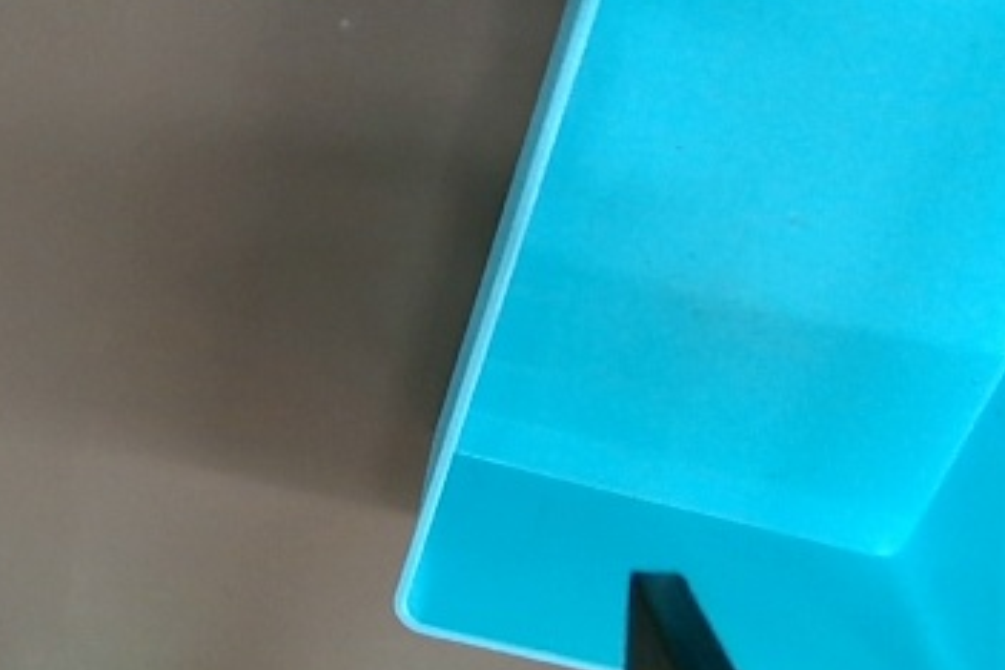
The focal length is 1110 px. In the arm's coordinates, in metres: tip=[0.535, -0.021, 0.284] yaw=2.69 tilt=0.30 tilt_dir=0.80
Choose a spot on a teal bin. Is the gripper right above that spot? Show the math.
Teal bin: pixel (883, 307)
Going straight down, the gripper lands at: (419, 61)
Offset right in the picture ≈ 0.190 m
Offset up in the picture ≈ -0.100 m
Picture right, in the arm's axes = (cos(yaw), sin(yaw)) = (cos(2.69), sin(2.69)) = (-0.900, 0.436)
Picture up, in the arm's axes = (-sin(yaw), cos(yaw)) = (-0.436, -0.900)
Move = offset right × picture right + offset up × picture up = 0.190 × (-0.900, 0.436) + (-0.100) × (-0.436, -0.900) = (-0.127, 0.173) m
New position = tip + move = (0.535, -0.021) + (-0.127, 0.173) = (0.408, 0.152) m
Distance to move = √((-0.127)² + 0.173²) = 0.215 m
Lined up (within 0.02 m)? 0.215 ≥ 0.02, so no
